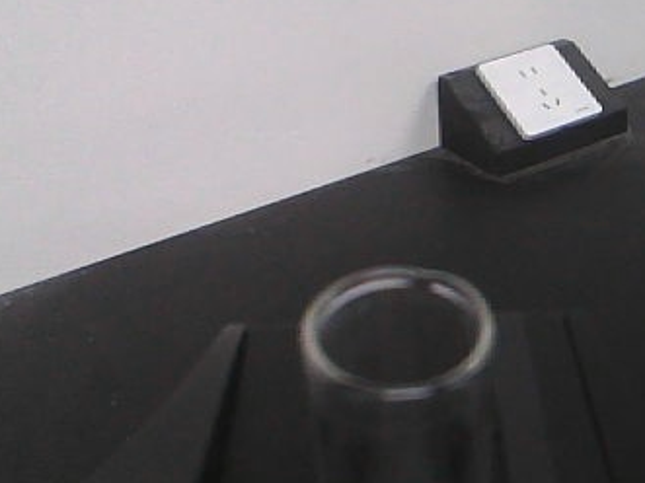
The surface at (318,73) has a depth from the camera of 78.5 centimeters.
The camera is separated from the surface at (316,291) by 68.8 centimeters.
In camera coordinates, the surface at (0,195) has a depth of 71.0 centimeters.
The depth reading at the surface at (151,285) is 72.2 centimeters.
